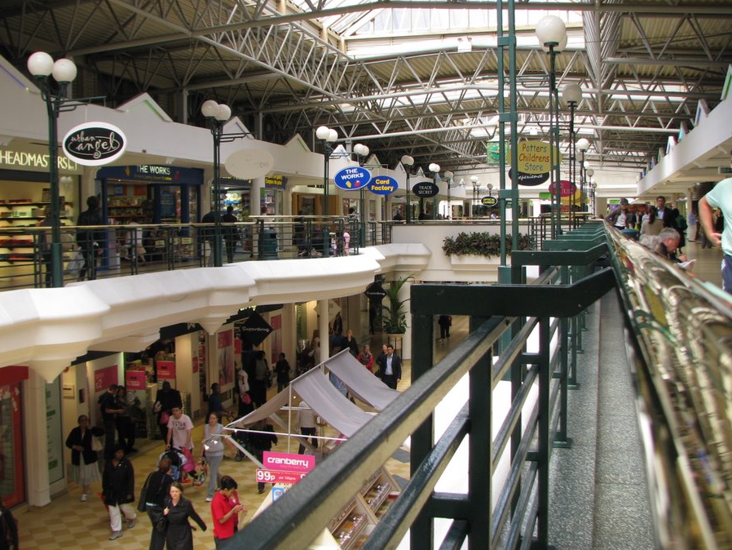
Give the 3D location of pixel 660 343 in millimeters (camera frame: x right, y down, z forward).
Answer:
(402, 93, 1035)

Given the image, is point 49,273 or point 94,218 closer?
point 49,273

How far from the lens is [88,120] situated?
622 inches

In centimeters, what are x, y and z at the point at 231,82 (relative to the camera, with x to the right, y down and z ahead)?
(-412, -588, 2284)

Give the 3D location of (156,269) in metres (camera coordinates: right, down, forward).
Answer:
(-3.94, -0.10, 14.15)

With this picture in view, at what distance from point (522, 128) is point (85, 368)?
3416 cm

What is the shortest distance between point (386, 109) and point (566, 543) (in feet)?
108

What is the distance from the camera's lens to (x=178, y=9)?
15.7 metres

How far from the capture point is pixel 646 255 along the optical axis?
1576 mm

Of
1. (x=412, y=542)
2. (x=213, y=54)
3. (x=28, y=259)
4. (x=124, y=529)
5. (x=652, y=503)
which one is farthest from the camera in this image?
(x=213, y=54)

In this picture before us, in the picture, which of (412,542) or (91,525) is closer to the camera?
(412,542)

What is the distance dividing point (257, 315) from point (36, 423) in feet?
21.0

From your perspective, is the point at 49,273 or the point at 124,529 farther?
the point at 124,529

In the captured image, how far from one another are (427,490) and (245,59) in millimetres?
20891

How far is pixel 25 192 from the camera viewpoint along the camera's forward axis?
1739 centimetres

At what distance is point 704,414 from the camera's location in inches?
27.3

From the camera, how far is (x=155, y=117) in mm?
18372

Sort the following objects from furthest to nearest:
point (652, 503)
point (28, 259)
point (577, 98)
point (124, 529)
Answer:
point (577, 98) > point (124, 529) > point (28, 259) > point (652, 503)

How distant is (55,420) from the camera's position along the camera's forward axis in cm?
1448

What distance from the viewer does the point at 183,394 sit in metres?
19.1

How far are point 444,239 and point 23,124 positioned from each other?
660 inches

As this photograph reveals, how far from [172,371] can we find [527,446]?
57.3 feet

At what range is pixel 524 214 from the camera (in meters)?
64.9
